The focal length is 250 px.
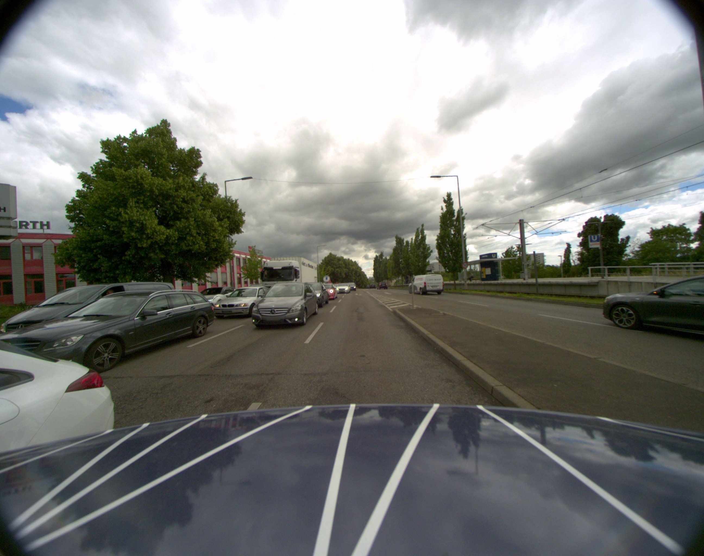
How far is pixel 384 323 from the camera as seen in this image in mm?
9218

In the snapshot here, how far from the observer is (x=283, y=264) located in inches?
718

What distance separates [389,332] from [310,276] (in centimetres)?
1667

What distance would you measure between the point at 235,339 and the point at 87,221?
14621mm

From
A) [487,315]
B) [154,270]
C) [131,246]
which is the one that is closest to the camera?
[487,315]

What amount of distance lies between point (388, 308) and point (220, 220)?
13597 millimetres

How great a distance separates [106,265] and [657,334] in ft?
69.1

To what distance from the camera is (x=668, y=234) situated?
52.8 metres

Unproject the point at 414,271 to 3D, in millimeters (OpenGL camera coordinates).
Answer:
(9155, 1364, -37377)

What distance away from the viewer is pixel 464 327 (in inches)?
293

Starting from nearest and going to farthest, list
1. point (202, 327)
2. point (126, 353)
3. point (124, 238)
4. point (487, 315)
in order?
point (126, 353), point (202, 327), point (487, 315), point (124, 238)

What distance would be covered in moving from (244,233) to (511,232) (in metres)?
25.6

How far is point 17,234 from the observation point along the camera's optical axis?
1568 centimetres

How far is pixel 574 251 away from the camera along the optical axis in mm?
47789

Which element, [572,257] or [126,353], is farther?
[572,257]

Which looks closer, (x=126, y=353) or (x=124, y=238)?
(x=126, y=353)

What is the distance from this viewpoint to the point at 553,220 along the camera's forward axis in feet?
84.5

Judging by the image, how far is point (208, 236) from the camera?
1489 centimetres

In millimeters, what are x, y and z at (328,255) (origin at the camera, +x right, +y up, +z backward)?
(-7774, 7909, -76426)

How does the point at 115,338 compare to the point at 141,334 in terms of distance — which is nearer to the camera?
the point at 115,338

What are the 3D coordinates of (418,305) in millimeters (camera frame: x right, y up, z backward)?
(3989, -1466, -15034)

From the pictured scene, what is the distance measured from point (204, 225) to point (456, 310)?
594 inches

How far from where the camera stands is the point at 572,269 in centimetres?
5373
